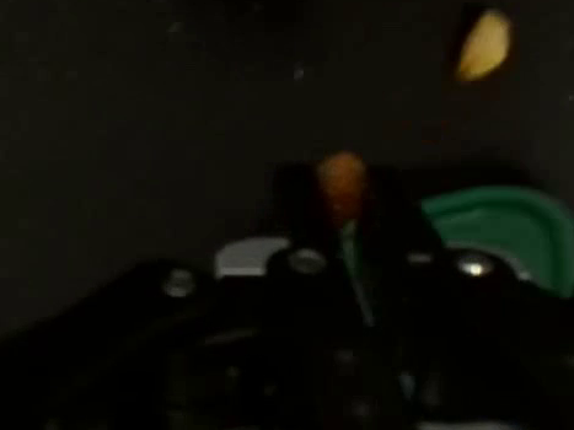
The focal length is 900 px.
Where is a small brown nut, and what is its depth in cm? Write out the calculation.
Location: (486, 48)
Endpoints: (478, 79), (495, 10)
Apparent span = √((495 - 478)² + (79 - 10)²) = 71 px
Real span ≈ 1.6 cm
Distance = focal length · real span / apparent span = 900 · 1.6 / 71 = 20.3 cm
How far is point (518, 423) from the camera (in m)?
0.096
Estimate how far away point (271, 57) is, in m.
0.199
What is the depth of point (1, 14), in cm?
18.7
